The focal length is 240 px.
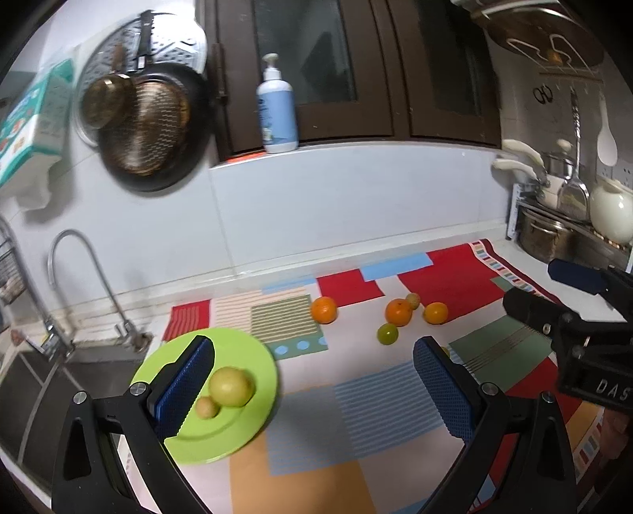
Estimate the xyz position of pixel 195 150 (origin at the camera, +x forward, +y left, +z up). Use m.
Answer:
(0.313, 0.184, 0.185)

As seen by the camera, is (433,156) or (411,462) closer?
(411,462)

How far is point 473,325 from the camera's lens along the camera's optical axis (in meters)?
0.306

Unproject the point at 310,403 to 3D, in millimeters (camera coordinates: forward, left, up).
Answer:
(245, 3, -153)

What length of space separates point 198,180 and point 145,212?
0.119m

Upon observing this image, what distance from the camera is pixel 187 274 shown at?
1.399ft

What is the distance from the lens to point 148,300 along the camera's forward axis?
1.368 feet

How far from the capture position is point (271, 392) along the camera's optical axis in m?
0.244

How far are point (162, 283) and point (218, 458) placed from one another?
363 millimetres

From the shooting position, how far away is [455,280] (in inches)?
16.15

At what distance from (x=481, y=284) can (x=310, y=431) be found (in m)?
0.393

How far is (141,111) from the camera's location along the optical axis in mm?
239

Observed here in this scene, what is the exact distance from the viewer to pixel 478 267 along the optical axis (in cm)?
43.4

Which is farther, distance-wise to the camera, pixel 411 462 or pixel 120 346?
pixel 120 346

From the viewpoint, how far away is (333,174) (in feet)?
1.316

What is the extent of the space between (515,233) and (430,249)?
1.066ft

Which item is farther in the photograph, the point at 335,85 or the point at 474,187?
the point at 474,187
